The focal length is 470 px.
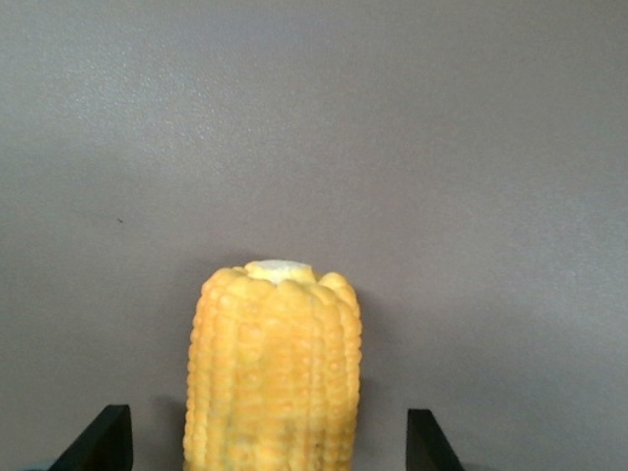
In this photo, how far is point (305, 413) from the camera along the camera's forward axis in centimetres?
12.4

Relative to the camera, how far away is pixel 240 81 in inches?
6.44

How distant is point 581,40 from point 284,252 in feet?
0.411

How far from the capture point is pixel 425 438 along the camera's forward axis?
0.126 metres

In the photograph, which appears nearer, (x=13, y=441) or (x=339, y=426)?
(x=339, y=426)

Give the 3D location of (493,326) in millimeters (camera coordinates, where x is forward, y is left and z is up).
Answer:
(165, -63, -32)

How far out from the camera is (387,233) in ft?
0.540

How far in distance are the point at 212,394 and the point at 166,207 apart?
0.230ft

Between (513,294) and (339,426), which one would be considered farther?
(513,294)

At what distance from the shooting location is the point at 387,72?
0.163m

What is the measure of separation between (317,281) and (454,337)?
0.058m

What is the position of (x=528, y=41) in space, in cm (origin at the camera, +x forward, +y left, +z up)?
(16.3, -7.4, 6.7)

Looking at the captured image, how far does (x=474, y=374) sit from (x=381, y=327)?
1.47 inches

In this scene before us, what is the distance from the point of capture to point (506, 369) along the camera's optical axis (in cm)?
16.5

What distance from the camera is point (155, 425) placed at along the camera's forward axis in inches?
6.55

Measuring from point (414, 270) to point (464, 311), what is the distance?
2.3cm

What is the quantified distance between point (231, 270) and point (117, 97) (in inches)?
3.06

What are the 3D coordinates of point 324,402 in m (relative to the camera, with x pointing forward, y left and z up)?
(0.126, -0.003, -0.046)

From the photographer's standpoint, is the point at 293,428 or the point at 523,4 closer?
the point at 293,428

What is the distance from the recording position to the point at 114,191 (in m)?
0.165

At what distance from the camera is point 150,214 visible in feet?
0.540
